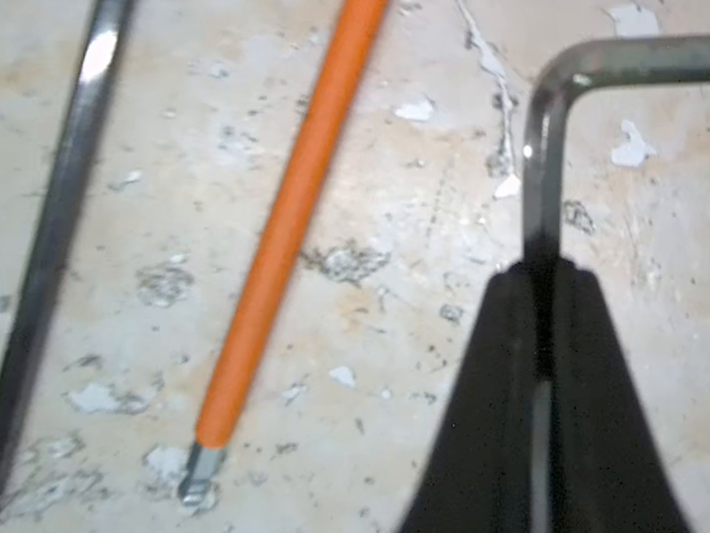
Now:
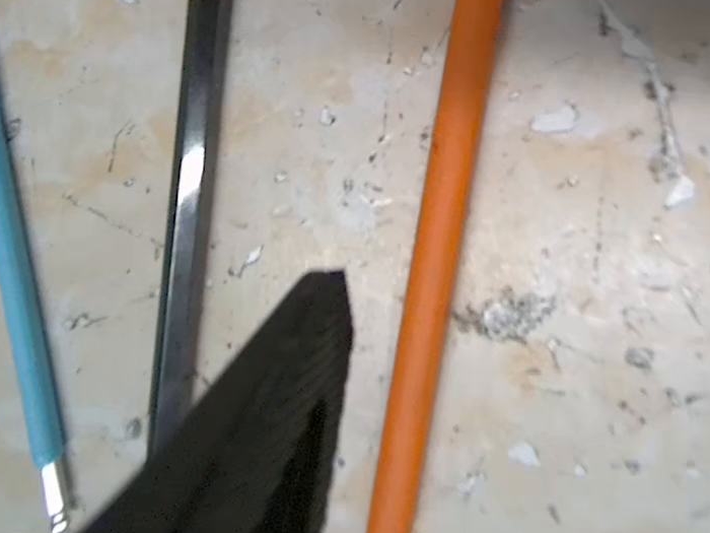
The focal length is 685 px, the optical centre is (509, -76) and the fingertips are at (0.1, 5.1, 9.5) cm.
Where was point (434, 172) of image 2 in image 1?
[304, 134]
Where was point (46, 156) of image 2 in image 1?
out of view
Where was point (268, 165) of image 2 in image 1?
[158, 102]
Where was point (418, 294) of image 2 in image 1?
[274, 232]
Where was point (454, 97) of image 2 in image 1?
[332, 76]
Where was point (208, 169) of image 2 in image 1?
[103, 95]
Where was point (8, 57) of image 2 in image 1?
out of view
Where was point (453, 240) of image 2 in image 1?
[312, 193]
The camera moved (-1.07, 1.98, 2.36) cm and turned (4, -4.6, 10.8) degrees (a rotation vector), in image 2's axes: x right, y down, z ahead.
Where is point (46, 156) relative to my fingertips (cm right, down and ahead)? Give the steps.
Same point in image 1: out of view, so can't triangulate
Depth: about 17.1 cm
Right of the camera: about -11.7 cm
Down from the camera: about 5.4 cm
From the fingertips = (right, down, depth) - fingertips = (-11.7, 5.4, 17.1) - (0.1, 5.1, 9.5) = (-11.8, 0.3, 7.6) cm
Between the fingers? no
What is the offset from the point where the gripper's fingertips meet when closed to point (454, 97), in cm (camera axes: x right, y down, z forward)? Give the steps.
Same point in image 1: (332, 76)
Lens distortion: small
Corrected for the turn = (332, 76) rotated by (-4, 4.6, -10.8) degrees = (422, 150)
Shift in y = 150 - 97 = 53 px
Pixels from centre = 150 - (-76) = 226 px
Depth = (focal length * move down - pixels from centre * move ahead) / shift = (685 * 1.98 - 226 * 2.36) / 53 = (1356.3 - 533.36) / 53 = 822.94 / 53 = 15.5 cm
Right of the camera: about -1.3 cm
Down from the camera: about 3.7 cm
From the fingertips = (right, down, depth) - fingertips = (-1.3, 3.7, 15.5) - (0.1, 5.1, 9.5) = (-1.4, -1.4, 6.0) cm
Between the fingers? no
